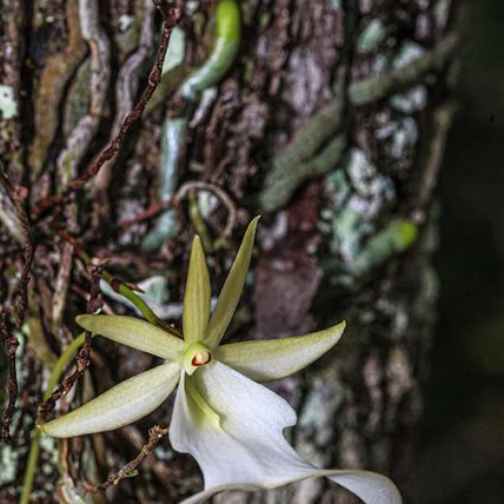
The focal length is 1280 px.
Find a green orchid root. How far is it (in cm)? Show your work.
Position in the image: (181, 123)
Opposite edges: (144, 247), (233, 0)
Span in pixels = sqrt((233 - 144)^2 + (247 - 0)^2) = 263 px
Actual span ≈ 8.5 cm
Distance from the camera = focal length * actual span / span in pixels = 1280 * 8.5 / 263 = 41.4 cm
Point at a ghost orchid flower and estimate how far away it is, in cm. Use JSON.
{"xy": [221, 419], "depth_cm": 35.8}
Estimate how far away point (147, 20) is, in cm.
40.5
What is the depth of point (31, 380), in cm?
41.5
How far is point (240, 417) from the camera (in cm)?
35.8
